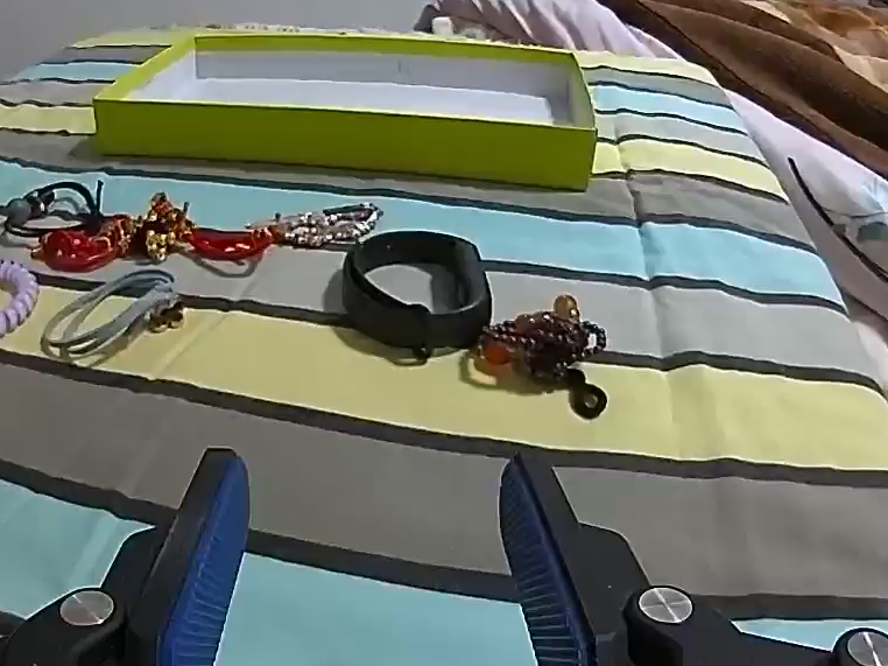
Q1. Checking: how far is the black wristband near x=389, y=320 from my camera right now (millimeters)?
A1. Roughly 249 mm.

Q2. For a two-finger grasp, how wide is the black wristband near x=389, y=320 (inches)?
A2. About 2.1 in, judging by the image.

